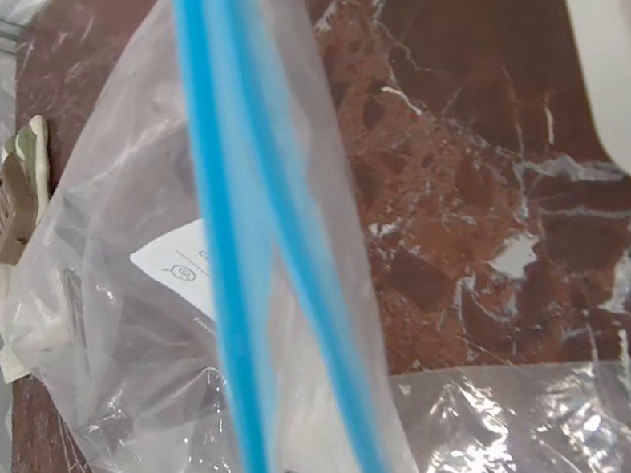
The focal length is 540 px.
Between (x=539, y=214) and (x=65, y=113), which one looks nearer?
(x=539, y=214)

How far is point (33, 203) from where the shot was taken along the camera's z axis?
1.749 ft

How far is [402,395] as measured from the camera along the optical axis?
26.5 centimetres

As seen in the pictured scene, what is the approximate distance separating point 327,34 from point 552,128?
0.451ft

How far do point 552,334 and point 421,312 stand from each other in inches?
2.26

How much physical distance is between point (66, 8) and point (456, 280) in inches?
19.87

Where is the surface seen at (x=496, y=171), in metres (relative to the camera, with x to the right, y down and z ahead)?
(0.077, -0.027, 0.240)

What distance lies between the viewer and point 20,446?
54.1 centimetres

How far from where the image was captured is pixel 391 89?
0.276 meters

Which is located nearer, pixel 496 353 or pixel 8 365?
pixel 496 353

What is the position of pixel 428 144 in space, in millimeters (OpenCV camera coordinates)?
(53, -42, 262)

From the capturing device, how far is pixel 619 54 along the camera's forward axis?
136 mm

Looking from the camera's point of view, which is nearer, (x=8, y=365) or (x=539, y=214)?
(x=539, y=214)

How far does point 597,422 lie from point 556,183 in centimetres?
8.5

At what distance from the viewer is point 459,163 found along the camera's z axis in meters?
0.251

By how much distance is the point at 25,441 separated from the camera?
0.535 meters

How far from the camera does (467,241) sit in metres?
0.248

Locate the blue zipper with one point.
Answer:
(217, 123)
